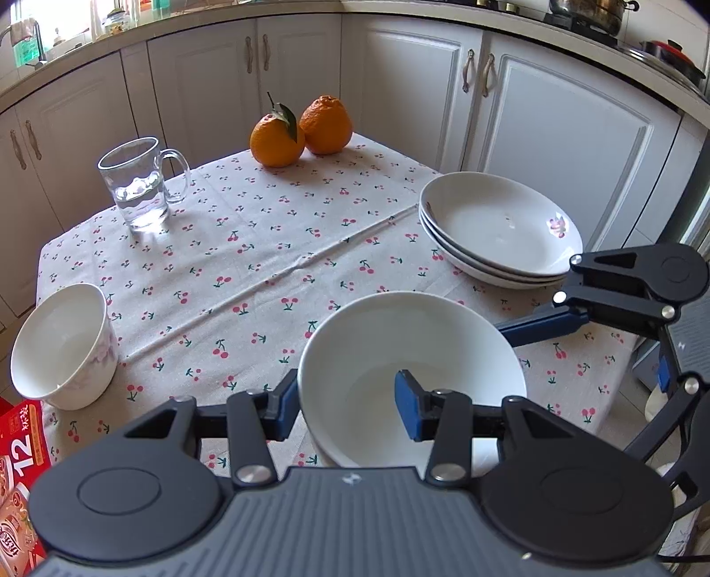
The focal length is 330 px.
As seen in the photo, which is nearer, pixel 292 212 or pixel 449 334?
pixel 449 334

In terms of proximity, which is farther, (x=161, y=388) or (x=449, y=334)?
(x=161, y=388)

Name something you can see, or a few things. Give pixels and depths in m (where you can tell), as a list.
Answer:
- smaller bowl [62, 346]
- held bowl [413, 355]: 0.178 m
- table [275, 248]: 0.319 m
- glass mug [138, 184]

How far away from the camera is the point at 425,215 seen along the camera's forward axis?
29.3 centimetres

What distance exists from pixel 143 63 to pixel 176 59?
110 millimetres

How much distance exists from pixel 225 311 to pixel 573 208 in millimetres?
923

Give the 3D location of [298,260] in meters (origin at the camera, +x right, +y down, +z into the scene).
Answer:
(-0.050, -0.036, 0.309)

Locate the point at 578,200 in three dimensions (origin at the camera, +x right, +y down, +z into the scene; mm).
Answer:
(630, -273, 734)

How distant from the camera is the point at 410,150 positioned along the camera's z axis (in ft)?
3.654

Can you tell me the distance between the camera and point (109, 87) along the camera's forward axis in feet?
2.041

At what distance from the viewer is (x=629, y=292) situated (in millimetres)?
124

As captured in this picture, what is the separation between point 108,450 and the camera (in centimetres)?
5.4

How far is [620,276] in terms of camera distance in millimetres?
126

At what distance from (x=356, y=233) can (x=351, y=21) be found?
3.761ft

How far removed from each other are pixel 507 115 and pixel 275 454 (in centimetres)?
97.9

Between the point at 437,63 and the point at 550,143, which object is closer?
the point at 550,143

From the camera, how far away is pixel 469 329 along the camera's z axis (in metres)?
0.167

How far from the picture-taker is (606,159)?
23.75 inches
